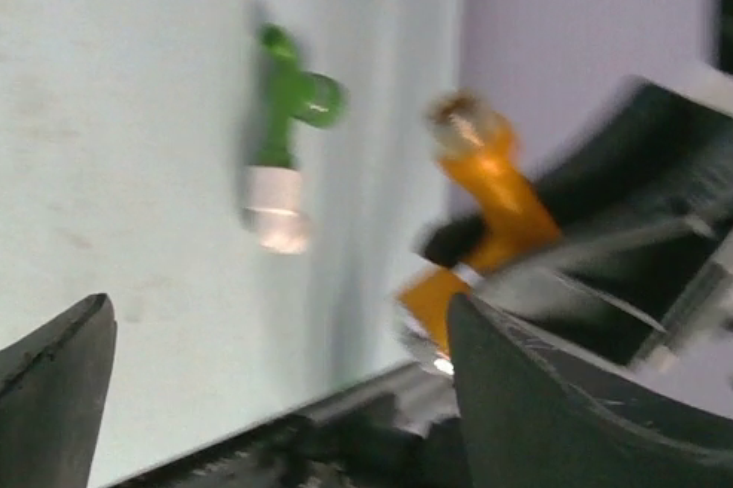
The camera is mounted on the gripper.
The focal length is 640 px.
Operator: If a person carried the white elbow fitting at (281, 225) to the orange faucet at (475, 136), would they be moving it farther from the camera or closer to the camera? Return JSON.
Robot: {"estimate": "closer"}
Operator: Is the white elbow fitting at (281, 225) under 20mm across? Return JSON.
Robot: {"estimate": false}
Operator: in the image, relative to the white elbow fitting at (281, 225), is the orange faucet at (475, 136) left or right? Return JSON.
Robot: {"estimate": "right"}
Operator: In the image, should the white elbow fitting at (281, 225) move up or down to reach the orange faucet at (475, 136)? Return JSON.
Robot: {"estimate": "up"}
